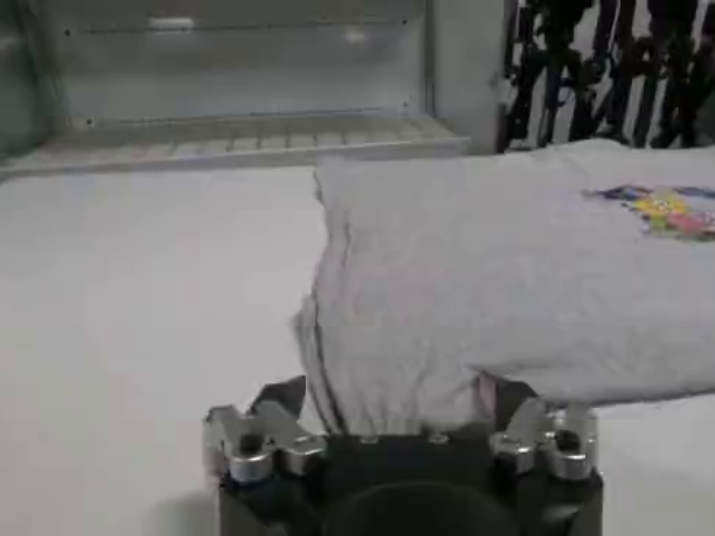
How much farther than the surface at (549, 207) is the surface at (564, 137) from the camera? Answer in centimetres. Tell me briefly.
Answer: 62.6 centimetres, approximately.
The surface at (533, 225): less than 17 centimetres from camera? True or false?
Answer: False.
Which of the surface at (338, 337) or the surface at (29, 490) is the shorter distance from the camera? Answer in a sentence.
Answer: It looks like the surface at (29, 490) is nearer.
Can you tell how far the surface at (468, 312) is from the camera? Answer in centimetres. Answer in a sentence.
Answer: The camera is 28.6 centimetres from the surface at (468, 312).
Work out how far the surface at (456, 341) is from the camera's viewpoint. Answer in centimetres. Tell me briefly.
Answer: Close to 25.9 centimetres.
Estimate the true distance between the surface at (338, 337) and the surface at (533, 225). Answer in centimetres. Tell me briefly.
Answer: Best guess: 21.7 centimetres.
